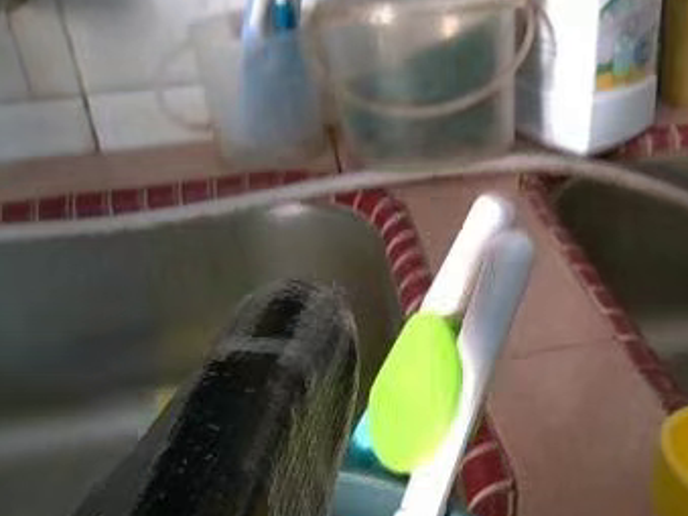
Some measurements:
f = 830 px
Q1. Does the surface at (279, 380) fall at a range of less than 0.04 m from the camera? Return JSON.
A1. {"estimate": false}

Q2. Estimate how far from the lens the surface at (437, 348) is. Measure in m. Return JSON.
A2. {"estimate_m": 0.139}

Q3. What's the camera's distance to the surface at (126, 238) in m? Return JSON.
A3. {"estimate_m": 0.480}

Q4. From the camera, how far is the surface at (538, 447) in m? Return JSON.
A4. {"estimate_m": 0.275}

